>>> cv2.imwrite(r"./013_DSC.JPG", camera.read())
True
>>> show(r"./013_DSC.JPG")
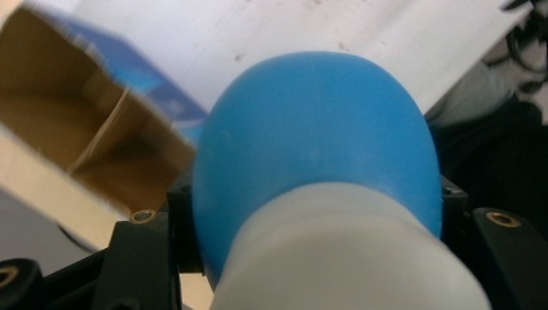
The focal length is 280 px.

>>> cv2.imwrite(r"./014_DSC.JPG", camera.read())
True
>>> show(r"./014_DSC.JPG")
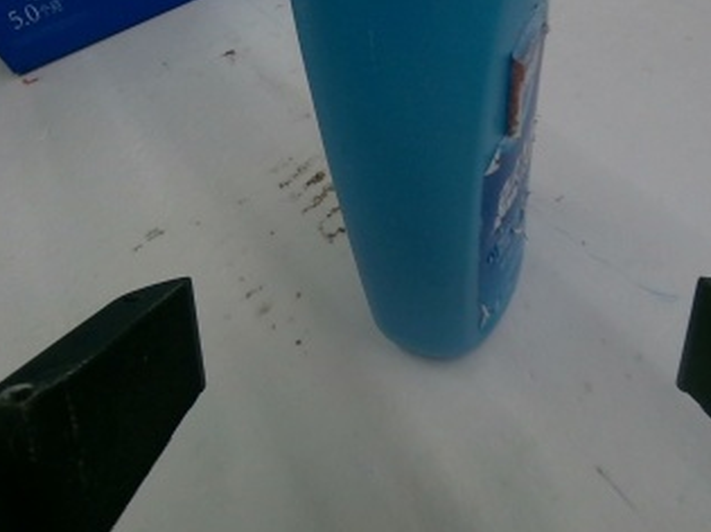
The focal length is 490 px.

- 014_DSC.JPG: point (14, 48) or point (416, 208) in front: Point (416, 208)
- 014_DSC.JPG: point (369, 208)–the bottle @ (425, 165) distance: 2.1cm
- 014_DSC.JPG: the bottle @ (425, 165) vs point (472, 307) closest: The bottle @ (425, 165)
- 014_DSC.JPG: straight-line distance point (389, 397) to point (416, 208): 8.5cm
